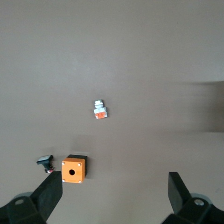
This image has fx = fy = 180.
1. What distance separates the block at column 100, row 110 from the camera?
The block at column 100, row 110 sits about 0.621 m away.
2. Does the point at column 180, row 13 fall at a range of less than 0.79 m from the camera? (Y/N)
Y
